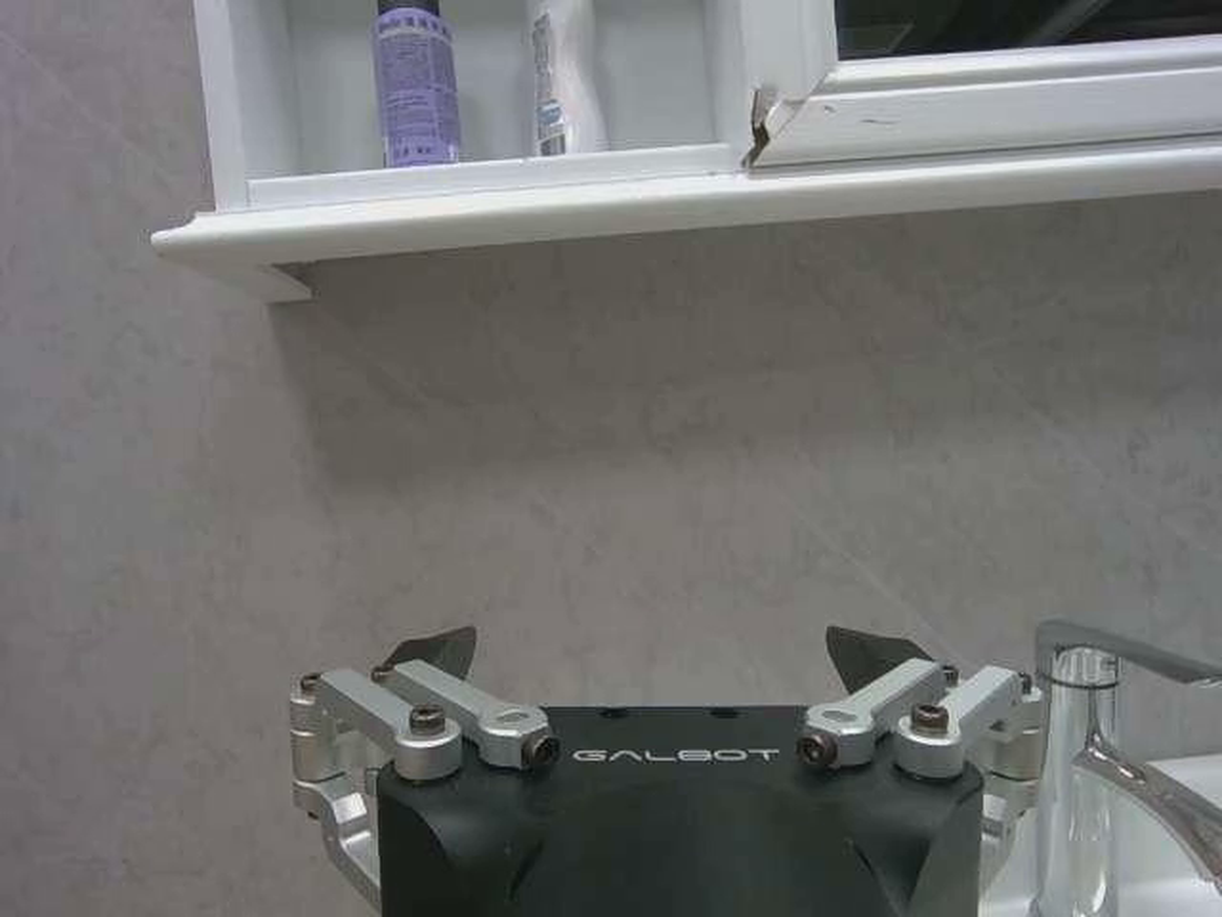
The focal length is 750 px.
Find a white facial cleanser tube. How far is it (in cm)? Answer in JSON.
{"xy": [569, 125], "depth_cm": 43.9}
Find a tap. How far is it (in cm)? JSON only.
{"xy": [1089, 768], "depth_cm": 41.7}
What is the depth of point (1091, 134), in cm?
39.2
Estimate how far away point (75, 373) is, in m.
0.487
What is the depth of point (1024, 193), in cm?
40.2
